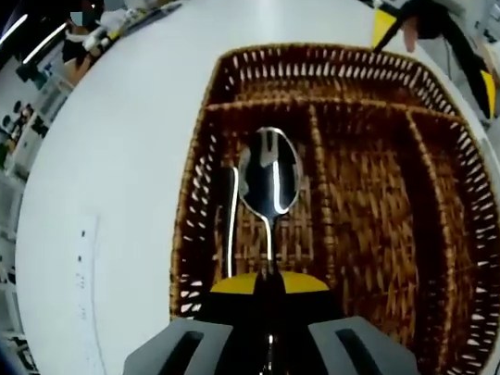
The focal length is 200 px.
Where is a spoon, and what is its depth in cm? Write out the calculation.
Location: (269, 168)
Opposite edges: (243, 200), (295, 200)
Size in pixels = 295 − 243 = 52 px
Actual size ≈ 3.7 cm
Depth = focal length × actual size ÷ size in pixels = 200 × 3.7 ÷ 52 = 14.2 cm
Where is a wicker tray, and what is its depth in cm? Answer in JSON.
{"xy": [393, 221], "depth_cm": 12.4}
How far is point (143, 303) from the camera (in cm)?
12.9
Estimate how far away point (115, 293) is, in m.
0.13
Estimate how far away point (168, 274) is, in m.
0.14
